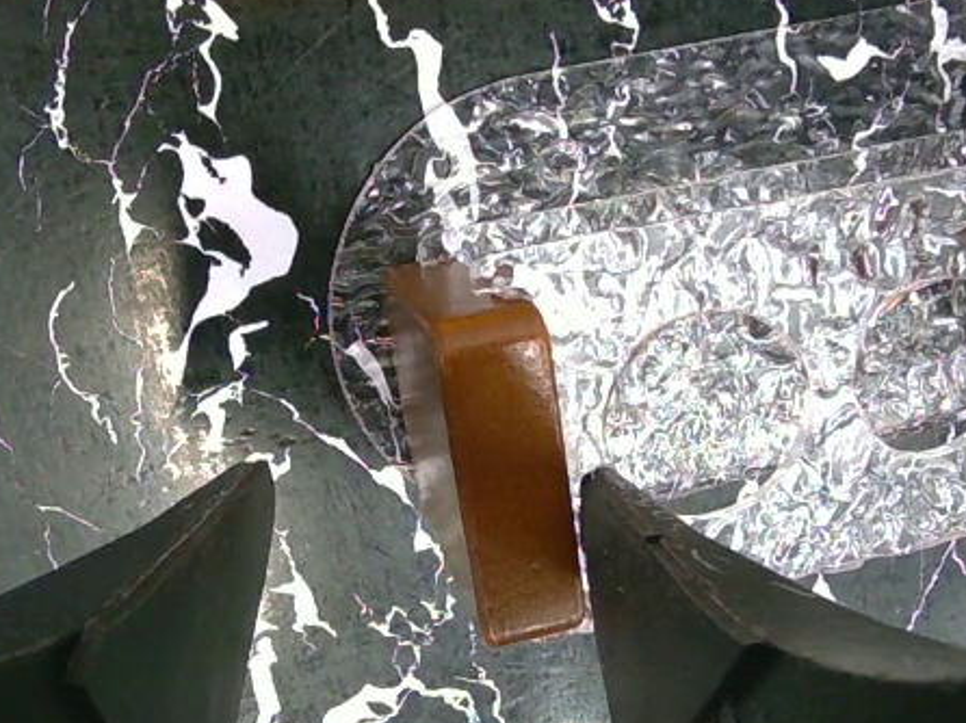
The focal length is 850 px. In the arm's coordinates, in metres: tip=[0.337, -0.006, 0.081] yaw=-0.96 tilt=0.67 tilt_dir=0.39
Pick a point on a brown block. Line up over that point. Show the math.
Brown block: at (477, 377)
Going straight down, the gripper lands at: (378, 394)
Error right in the image ≈ 0.006 m
Error up in the image ≈ 0.023 m
Image right, in the arm's axes = (cos(yaw), sin(yaw)) = (cos(-0.96), sin(-0.96)) = (0.574, -0.819)
Image up, in the arm's axes = (-sin(yaw), cos(yaw)) = (0.819, 0.574)
Move = error right * image right + error up * image up = 0.006 * (0.574, -0.819) + 0.023 * (0.819, 0.574) = (0.022, 0.008) m
New position = tip + move = (0.337, -0.006) + (0.022, 0.008) = (0.359, 0.002) m
Distance to move = sqrt(0.022^2 + 0.008^2) = 0.023 m
Lined up before the move (within 0.02 m)? 0.023 >= 0.02, so no
